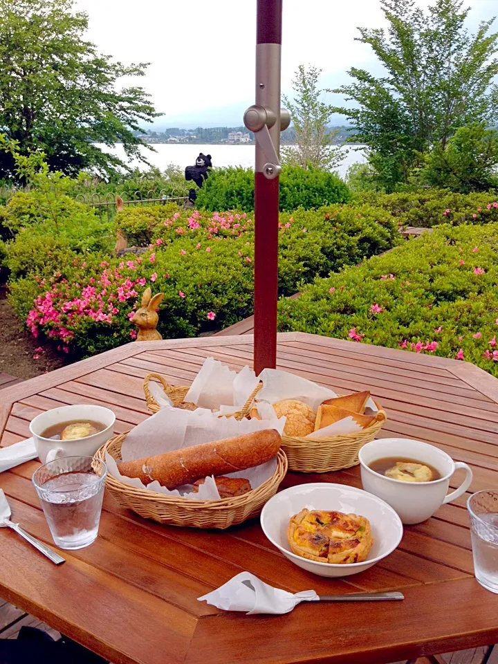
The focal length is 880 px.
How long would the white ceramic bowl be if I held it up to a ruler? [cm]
16.8

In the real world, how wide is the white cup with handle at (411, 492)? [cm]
12.8

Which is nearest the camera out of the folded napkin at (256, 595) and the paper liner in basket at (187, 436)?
folded napkin

